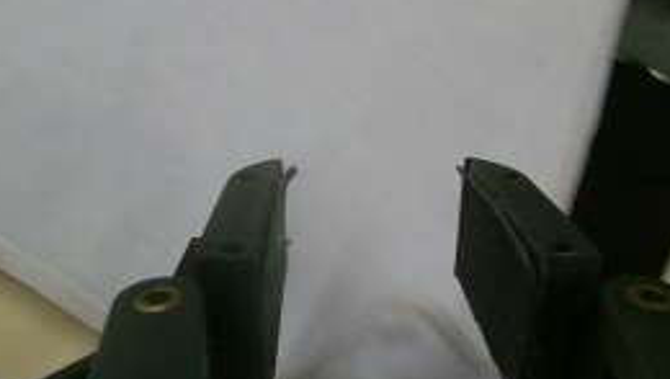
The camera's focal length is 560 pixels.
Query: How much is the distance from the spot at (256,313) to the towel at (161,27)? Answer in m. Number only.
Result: 0.18
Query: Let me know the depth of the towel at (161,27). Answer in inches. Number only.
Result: 9
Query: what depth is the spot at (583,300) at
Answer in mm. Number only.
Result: 72
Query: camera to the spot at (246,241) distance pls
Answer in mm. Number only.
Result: 79
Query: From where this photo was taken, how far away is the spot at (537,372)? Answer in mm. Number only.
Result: 75
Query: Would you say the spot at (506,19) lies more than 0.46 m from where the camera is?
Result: Nope.
